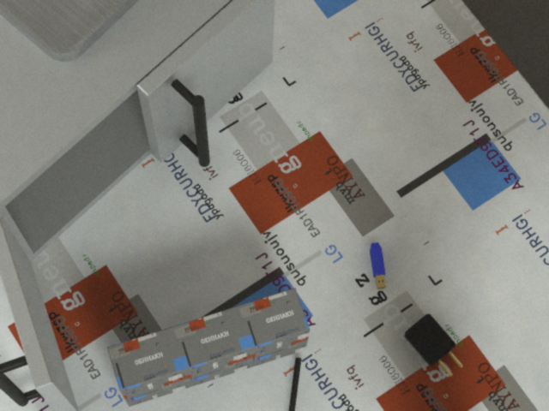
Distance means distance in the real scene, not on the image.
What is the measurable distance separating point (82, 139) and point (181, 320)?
20.0 centimetres

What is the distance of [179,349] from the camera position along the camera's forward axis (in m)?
1.067

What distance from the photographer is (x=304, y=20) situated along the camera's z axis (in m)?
1.262

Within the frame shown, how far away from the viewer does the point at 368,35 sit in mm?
1259

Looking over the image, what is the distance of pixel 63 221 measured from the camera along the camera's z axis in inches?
46.43

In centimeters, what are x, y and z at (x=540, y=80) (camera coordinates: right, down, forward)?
(46.7, -22.1, 220.6)

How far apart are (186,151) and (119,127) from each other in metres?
0.069

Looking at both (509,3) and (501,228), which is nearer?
(501,228)

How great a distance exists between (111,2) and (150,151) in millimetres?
184

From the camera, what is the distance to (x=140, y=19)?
3.525 ft

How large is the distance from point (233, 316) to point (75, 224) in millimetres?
207

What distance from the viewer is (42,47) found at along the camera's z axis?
3.458 ft

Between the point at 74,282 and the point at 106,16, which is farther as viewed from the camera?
the point at 74,282

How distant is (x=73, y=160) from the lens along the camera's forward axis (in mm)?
1198

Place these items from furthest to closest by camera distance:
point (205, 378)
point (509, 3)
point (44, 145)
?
1. point (509, 3)
2. point (205, 378)
3. point (44, 145)

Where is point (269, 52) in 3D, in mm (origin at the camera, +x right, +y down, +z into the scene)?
(-5, -148, 1216)

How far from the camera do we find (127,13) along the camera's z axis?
1.076 meters

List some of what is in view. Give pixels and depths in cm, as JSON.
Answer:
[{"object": "box", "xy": [209, 347], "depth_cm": 106.8}, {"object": "charger", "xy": [431, 342], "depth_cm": 114.2}]
